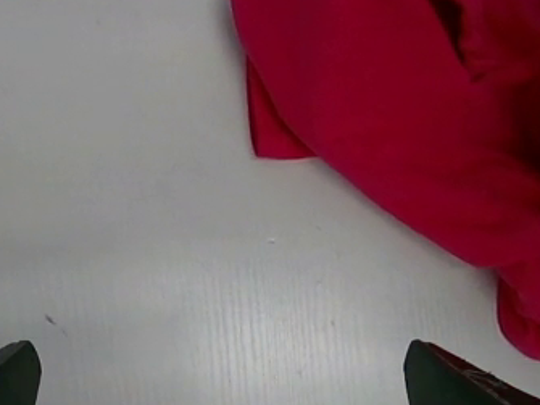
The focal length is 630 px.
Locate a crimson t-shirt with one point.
(448, 128)
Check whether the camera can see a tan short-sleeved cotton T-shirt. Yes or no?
no
